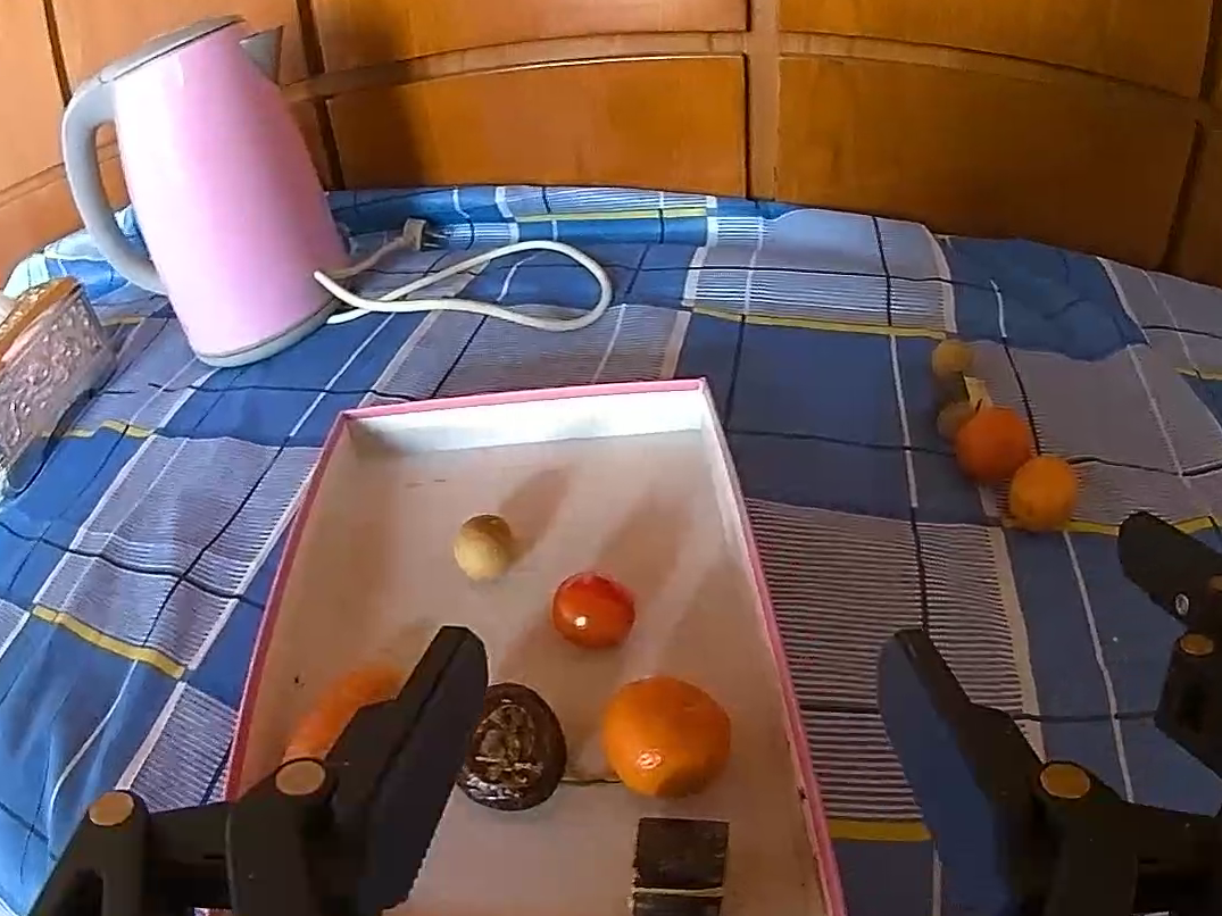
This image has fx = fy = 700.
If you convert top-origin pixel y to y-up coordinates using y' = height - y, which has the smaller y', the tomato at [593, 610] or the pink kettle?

The tomato

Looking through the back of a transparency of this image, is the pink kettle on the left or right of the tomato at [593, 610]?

Right

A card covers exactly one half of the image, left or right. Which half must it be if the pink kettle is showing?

Right

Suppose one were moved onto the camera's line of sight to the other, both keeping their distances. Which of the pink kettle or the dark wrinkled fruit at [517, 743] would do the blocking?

The dark wrinkled fruit

